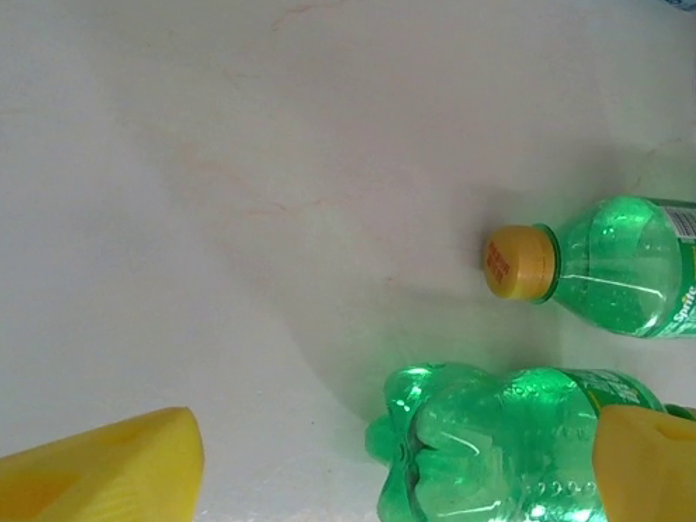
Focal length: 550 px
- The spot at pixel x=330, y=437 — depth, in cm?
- 21.7 cm
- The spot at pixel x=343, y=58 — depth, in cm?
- 20.7 cm
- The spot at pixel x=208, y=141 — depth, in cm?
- 19.2 cm
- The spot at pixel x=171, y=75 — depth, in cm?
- 18.7 cm
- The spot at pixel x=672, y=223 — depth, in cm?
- 20.7 cm
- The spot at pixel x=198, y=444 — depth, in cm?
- 9.7 cm
